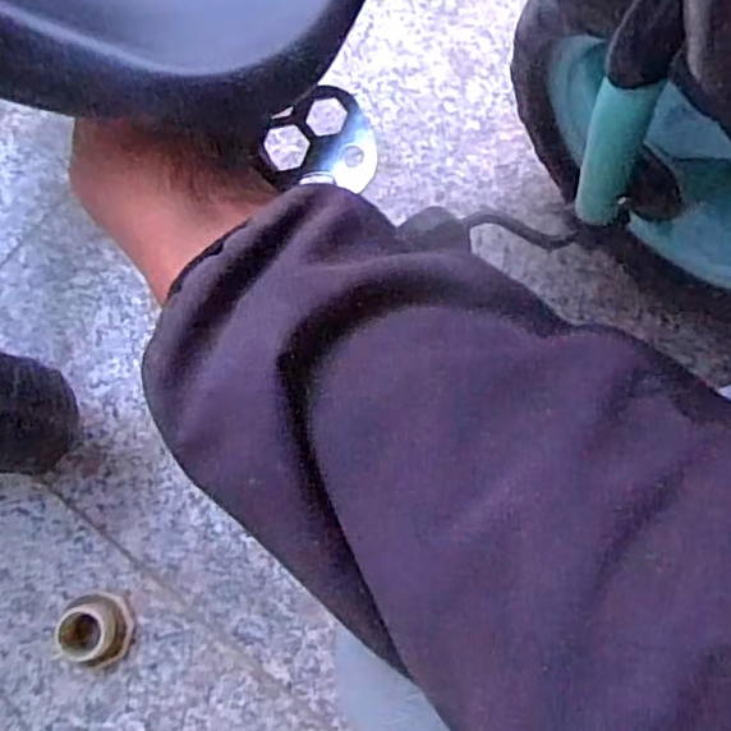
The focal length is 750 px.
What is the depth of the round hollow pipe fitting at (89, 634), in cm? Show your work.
Endpoints: (54, 630), (134, 630)
Physical span ~ 4.9 cm
Span in pixels = 134 - 54 = 80 px
Depth = focal length * physical span / span in pixels = 750 * 4.9 / 80 = 45.9 cm
